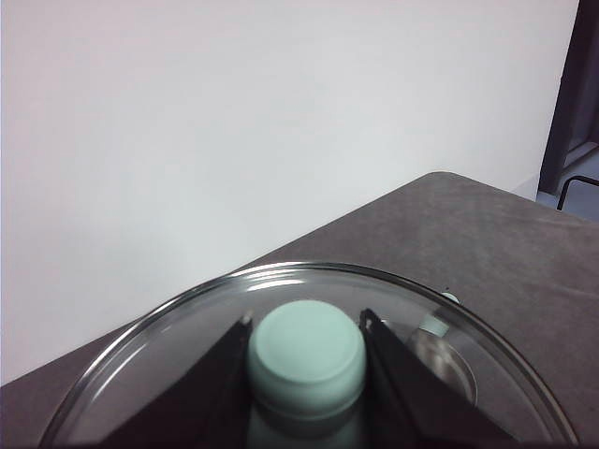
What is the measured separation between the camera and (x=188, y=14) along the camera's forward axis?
566mm

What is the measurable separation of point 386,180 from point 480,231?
0.790ft

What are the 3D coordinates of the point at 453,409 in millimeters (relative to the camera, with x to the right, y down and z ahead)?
(25, 32, 74)

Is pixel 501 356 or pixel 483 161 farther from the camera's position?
pixel 483 161

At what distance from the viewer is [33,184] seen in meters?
0.53

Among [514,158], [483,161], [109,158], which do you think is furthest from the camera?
[514,158]

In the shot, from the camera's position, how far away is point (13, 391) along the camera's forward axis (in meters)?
0.59

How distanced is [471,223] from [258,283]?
78.8 cm

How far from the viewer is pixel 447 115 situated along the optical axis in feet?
3.40

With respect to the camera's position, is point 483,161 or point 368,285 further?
point 483,161

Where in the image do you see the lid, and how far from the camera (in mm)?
(141, 340), 156 mm

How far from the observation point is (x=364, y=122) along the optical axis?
86.2 cm

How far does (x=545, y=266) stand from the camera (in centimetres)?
74.8

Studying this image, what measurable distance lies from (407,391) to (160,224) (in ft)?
2.08

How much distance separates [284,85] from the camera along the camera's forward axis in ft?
2.32

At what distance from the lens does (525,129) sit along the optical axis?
4.367 feet

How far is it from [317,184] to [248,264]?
0.21 m

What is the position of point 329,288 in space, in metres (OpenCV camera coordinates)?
(0.009, 0.026, 0.172)
